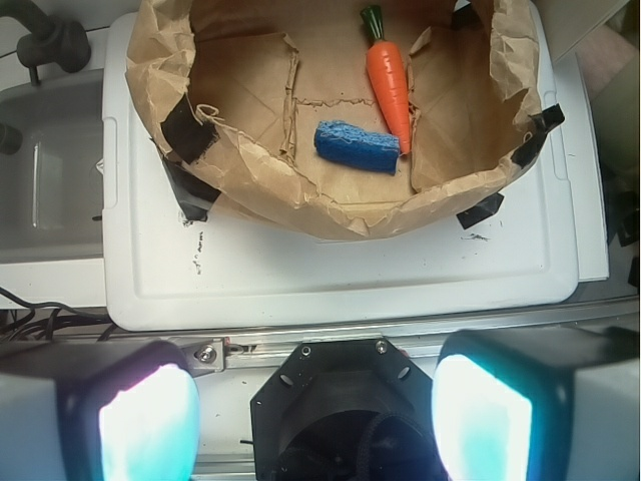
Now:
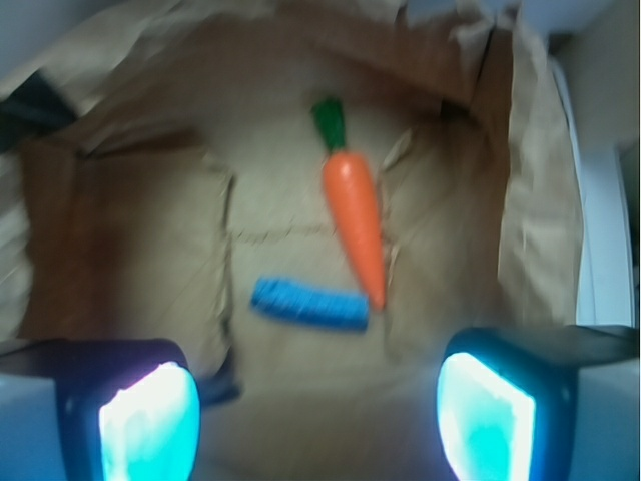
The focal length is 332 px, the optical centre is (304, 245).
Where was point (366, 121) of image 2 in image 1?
[397, 27]
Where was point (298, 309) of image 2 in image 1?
[348, 145]
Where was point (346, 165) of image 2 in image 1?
[383, 49]
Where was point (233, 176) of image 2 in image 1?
[300, 61]
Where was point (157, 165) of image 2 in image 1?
[245, 48]
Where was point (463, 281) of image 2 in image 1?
[467, 142]
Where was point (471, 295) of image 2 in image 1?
[472, 151]
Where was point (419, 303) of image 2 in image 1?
[434, 154]
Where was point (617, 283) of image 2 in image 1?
[584, 158]
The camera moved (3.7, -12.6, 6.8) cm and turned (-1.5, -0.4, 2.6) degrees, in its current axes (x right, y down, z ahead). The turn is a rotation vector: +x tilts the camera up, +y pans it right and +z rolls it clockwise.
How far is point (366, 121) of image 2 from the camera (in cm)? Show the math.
Same point in image 1: (397, 27)
Lens distortion: too large to triangulate
Depth ≈ 20.9 cm
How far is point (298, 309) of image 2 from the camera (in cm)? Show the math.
Same point in image 1: (348, 145)
Lens distortion: small
With the camera's turn undone = (348, 145) rotated by (1.5, 0.4, -2.6) degrees = (346, 133)
Shift in y = 133 - 309 = -176 px
Pixels from centre = 133 - 245 = -112 px
Depth = (focal length * move down - pixels from centre * move ahead) / shift = (332 * (-12.6) - (-112) * 6.8) / (-176) = (-4183.2 - (-761.6)) / (-176) = -3421.6 / (-176) = 19.4 cm
